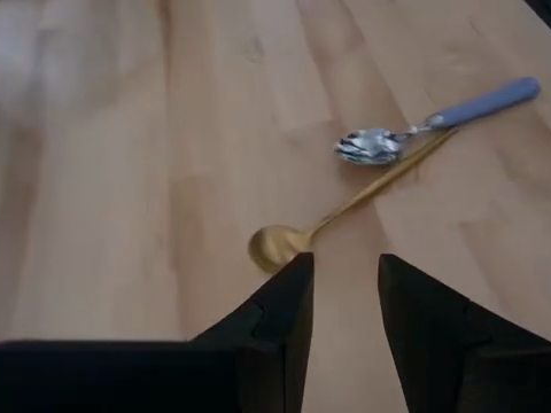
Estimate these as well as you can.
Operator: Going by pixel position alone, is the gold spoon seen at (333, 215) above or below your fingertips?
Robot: above
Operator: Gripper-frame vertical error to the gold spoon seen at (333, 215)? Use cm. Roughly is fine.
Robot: down 3
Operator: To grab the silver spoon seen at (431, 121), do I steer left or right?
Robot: right
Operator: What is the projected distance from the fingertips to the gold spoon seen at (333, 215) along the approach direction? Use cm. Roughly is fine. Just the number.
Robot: 14
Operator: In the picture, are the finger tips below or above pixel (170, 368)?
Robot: above
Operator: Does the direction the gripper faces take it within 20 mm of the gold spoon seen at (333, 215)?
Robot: no
